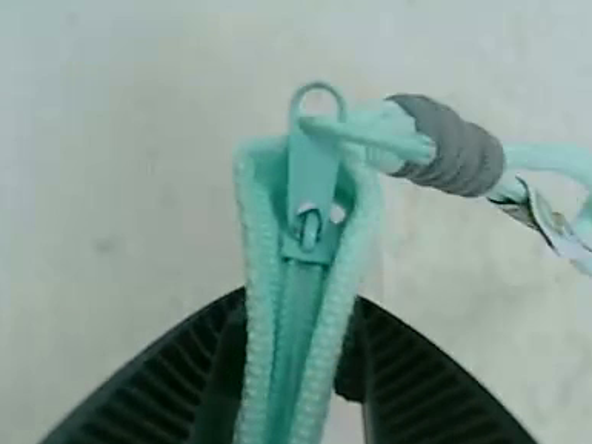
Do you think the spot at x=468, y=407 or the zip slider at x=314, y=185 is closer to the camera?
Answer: The spot at x=468, y=407
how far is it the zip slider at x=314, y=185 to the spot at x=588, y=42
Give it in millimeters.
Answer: About 227 millimeters
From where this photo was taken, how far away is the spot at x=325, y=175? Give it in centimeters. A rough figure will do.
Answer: About 14 centimeters
